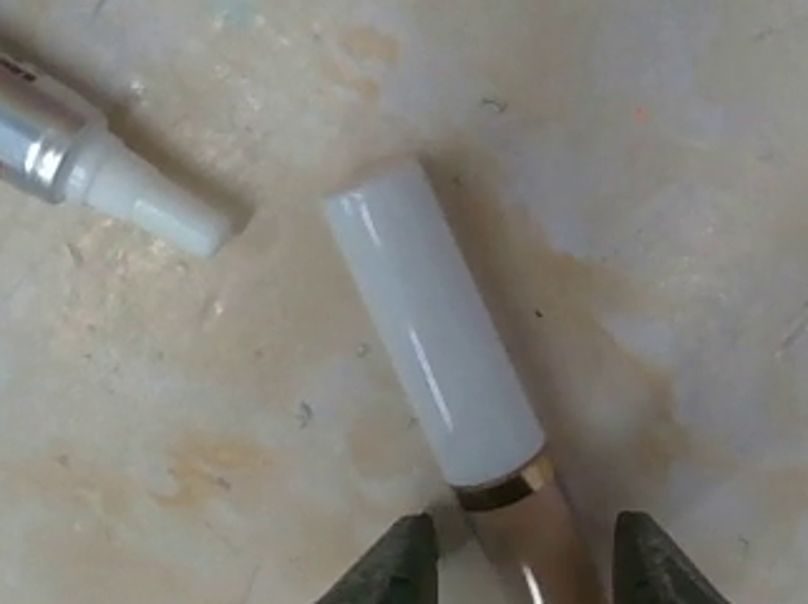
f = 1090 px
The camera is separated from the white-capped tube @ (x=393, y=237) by 0.130 m.
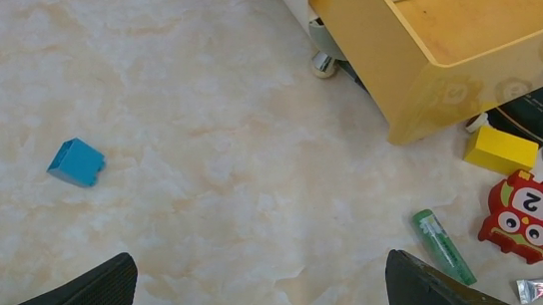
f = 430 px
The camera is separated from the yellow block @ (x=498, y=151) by 0.363 m.
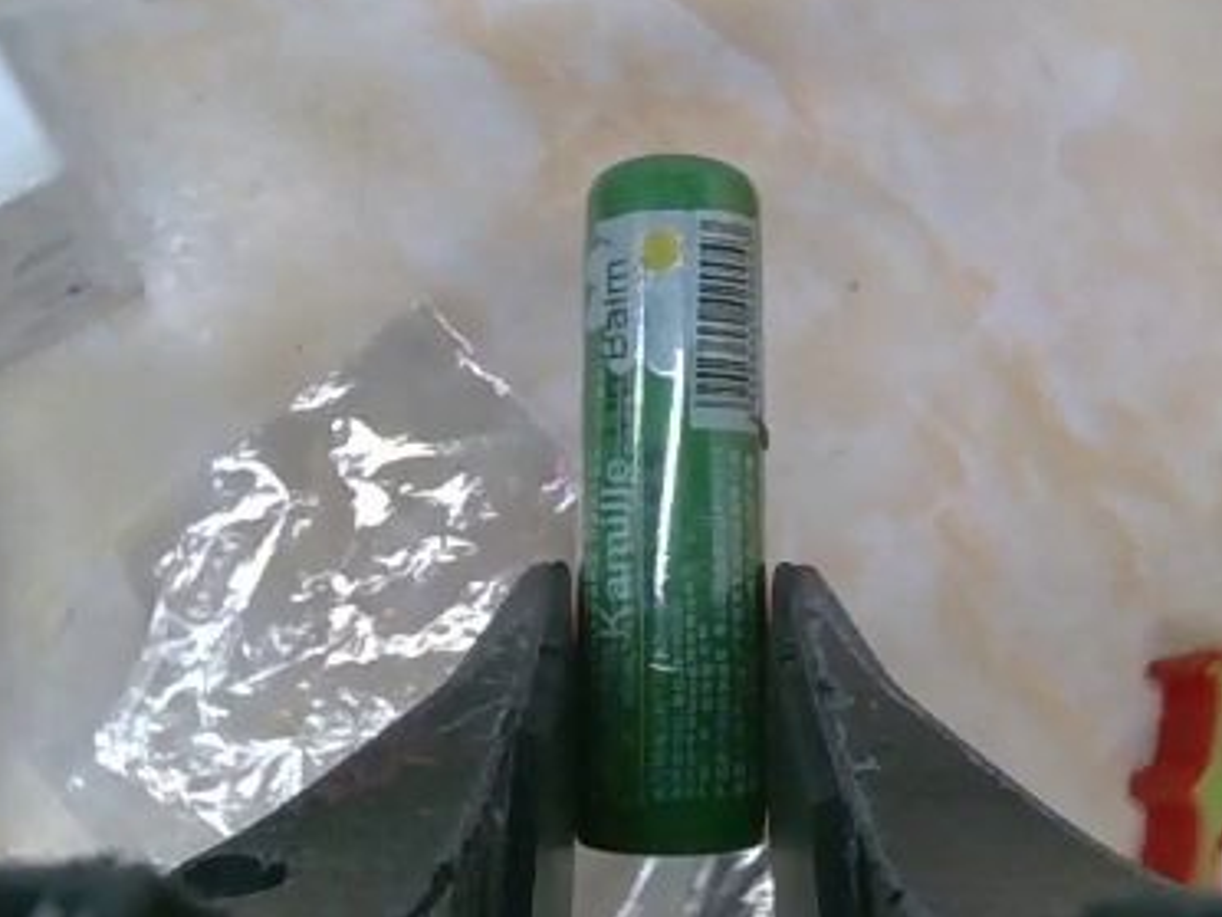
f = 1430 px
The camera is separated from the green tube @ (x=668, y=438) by 0.136 m.
